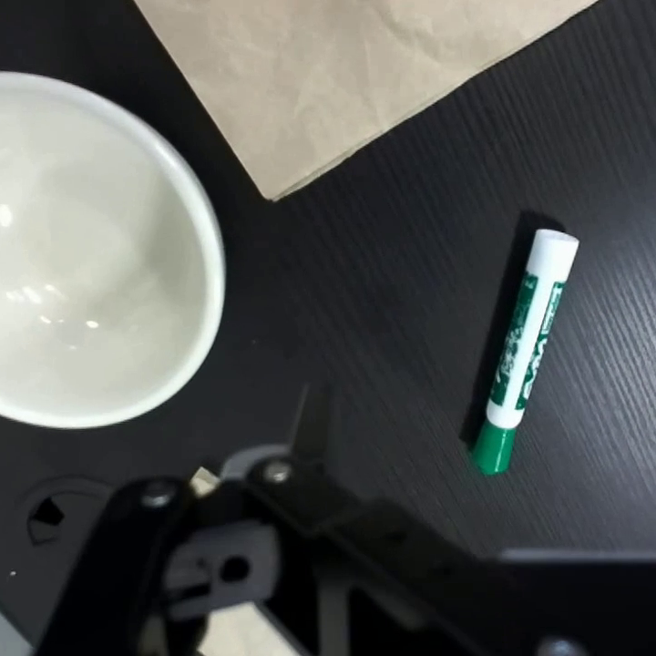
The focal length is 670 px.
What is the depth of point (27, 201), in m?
0.267
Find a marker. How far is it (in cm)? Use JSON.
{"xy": [528, 343], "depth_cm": 29.0}
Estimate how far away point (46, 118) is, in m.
0.240
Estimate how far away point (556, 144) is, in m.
0.275
